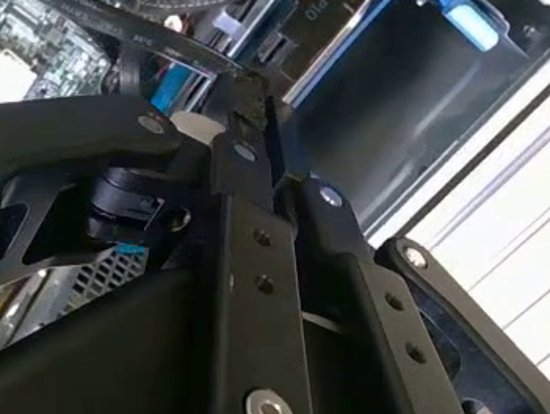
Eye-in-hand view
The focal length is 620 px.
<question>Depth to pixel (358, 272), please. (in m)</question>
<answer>0.100</answer>
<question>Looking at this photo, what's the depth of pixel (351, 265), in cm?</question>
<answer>10.2</answer>
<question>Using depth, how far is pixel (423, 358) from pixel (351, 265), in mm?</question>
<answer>20</answer>
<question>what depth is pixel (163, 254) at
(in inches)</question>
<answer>4.3</answer>
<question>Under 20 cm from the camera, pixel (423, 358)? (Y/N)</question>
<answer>Y.</answer>
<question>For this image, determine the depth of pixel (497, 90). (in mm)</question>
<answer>190</answer>
